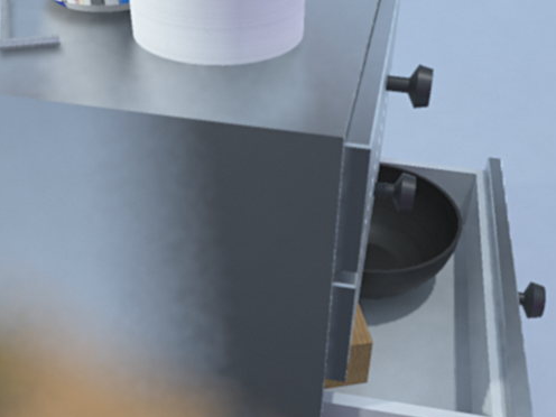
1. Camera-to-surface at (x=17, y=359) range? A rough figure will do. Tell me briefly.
415 mm, roughly.
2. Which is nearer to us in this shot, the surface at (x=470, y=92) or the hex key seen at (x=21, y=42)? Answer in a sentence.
The hex key seen at (x=21, y=42) is closer to the camera.
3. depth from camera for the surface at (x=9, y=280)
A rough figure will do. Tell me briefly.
The depth is 374 mm.
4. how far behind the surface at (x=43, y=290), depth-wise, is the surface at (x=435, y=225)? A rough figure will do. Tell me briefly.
I'd say 200 mm.
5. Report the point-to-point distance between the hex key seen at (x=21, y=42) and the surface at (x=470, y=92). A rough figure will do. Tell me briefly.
Around 2463 mm.
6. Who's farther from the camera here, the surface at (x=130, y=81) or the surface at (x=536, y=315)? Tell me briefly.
I'd go with the surface at (x=536, y=315).
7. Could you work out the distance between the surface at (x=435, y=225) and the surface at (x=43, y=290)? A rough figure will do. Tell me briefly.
About 331 mm, straight-line.
